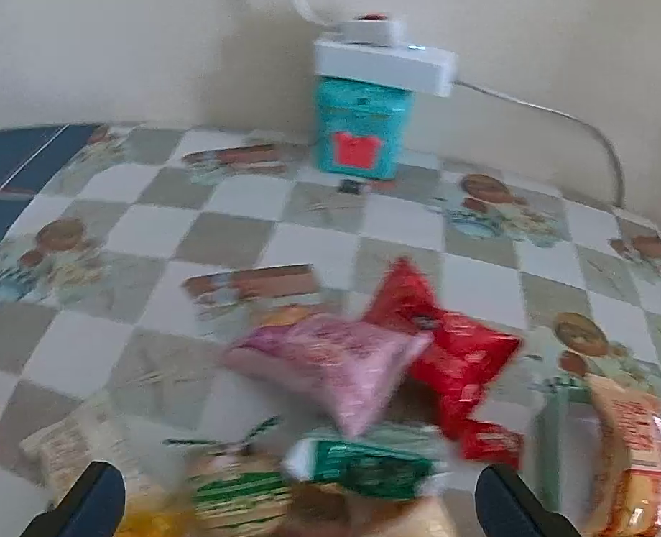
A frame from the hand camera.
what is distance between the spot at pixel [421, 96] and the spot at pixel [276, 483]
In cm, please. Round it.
37 cm

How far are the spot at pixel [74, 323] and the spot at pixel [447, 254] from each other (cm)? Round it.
28 cm

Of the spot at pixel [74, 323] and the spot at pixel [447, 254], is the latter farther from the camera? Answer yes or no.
yes

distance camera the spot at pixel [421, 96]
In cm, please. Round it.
41 cm

